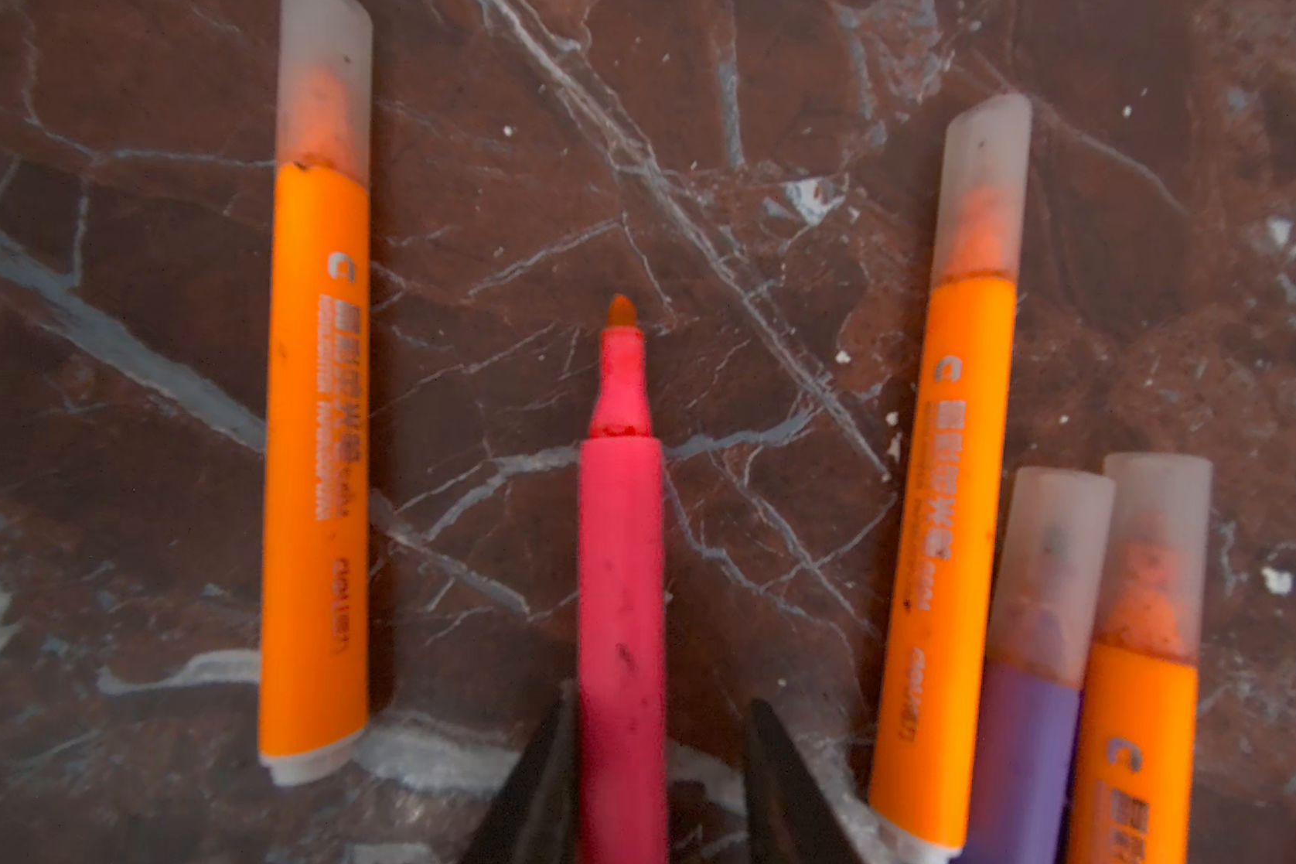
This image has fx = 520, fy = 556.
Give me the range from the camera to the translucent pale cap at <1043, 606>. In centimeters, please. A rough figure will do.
9 cm or so.
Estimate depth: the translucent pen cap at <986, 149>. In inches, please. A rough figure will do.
Approximately 4 in.
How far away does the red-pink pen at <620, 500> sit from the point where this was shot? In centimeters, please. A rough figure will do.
Approximately 9 cm.
